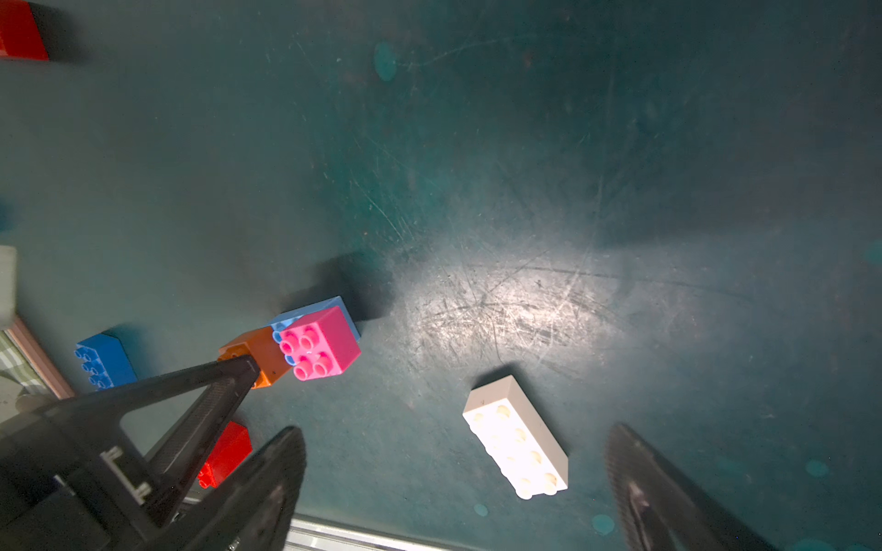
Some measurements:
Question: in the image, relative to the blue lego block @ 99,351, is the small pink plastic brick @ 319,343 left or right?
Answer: Right

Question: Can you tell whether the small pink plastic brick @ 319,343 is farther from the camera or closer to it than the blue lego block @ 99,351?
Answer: Closer

